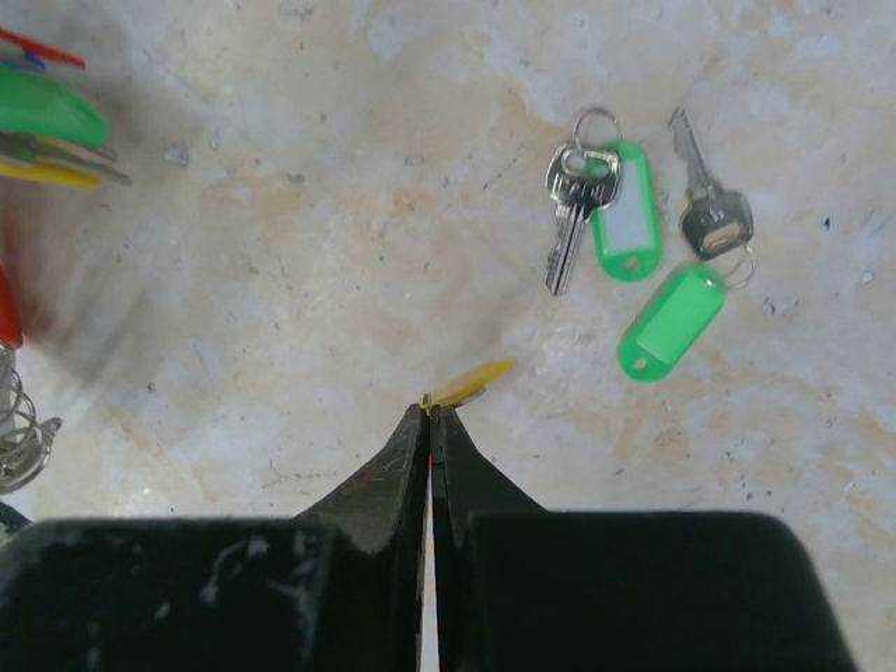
(1) What does the green tag seen at (674, 321) measure across, in centimeters? Format: JSON
Solution: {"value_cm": 2.2}
(2) Guess the length of the green tag seen at (674, 321). [centimeters] Format: JSON
Solution: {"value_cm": 4.9}
